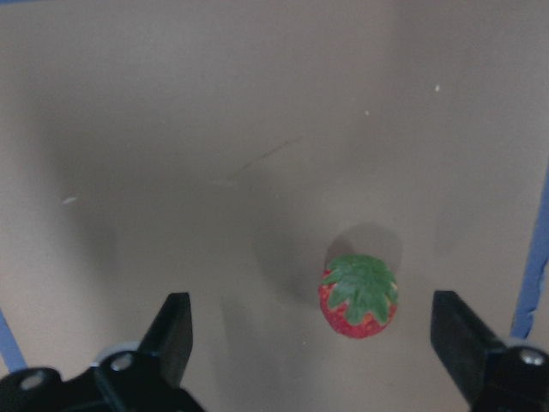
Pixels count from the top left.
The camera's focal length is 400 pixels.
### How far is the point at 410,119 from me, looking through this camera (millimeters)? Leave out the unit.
144

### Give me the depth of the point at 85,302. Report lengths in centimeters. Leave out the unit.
17.4

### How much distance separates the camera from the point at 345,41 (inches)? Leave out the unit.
5.2

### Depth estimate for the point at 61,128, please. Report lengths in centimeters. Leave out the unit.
14.2

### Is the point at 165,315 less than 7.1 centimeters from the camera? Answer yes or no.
No

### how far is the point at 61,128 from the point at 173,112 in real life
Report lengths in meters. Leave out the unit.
0.041

